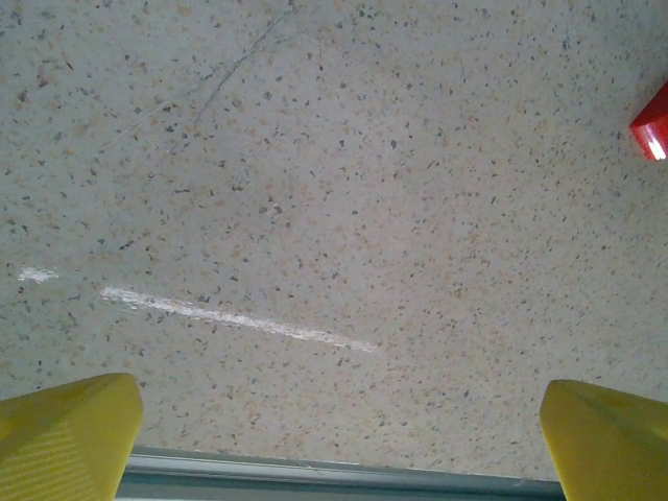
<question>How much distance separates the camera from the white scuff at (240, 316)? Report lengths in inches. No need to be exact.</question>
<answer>8 inches.</answer>
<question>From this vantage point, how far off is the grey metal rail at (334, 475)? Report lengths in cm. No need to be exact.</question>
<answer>26 centimetres.</answer>
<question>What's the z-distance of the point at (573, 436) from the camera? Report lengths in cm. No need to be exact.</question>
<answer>8 centimetres.</answer>
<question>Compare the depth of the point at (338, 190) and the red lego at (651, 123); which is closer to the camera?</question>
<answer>The point at (338, 190).</answer>
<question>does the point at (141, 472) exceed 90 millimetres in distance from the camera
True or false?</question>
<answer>True.</answer>
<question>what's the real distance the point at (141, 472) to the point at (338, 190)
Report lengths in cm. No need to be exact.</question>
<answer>19 centimetres.</answer>
